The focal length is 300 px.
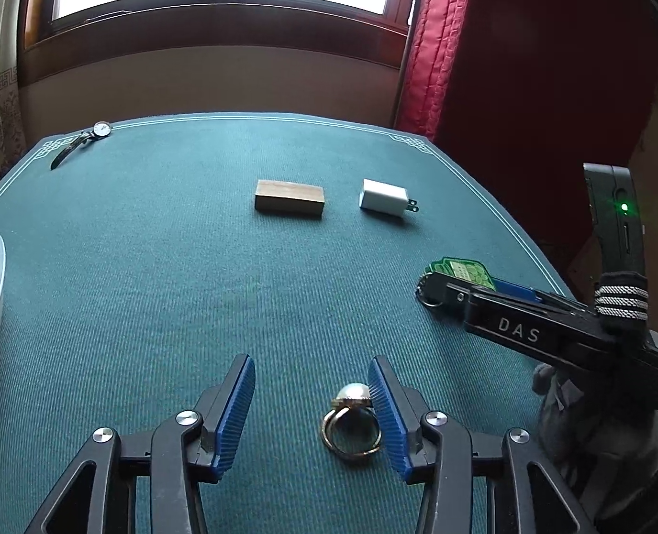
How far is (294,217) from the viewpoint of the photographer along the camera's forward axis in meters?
0.243

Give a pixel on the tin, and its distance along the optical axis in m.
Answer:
(462,269), 0.213 m

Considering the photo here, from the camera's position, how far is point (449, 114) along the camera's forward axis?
535 mm

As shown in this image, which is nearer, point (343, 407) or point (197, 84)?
point (343, 407)

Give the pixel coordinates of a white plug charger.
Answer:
(385, 198)

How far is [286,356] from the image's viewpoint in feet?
0.504

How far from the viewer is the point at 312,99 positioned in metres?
0.671

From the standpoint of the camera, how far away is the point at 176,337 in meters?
0.144

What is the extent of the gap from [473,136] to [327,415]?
65.7 cm

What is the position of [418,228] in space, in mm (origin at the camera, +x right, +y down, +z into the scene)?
(89, -38, 279)

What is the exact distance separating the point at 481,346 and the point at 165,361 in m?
0.207

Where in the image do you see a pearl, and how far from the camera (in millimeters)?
(352, 427), 132 millimeters

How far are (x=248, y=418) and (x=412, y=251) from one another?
0.616 feet

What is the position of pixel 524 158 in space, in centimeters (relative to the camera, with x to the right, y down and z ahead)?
(52.0, -29.0, 61.2)

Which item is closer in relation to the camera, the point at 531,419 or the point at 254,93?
the point at 531,419

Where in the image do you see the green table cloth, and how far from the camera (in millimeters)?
(165, 295), 161 millimeters

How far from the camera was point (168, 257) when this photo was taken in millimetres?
182

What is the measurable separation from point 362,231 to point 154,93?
0.642m

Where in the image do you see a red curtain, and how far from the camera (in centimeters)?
(433, 56), 50.1 centimeters

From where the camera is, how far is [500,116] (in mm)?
527

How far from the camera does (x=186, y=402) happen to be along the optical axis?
0.395 ft

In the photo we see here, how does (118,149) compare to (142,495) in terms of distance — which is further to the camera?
(118,149)

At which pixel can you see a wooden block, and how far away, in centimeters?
(290, 198), 23.9 centimeters
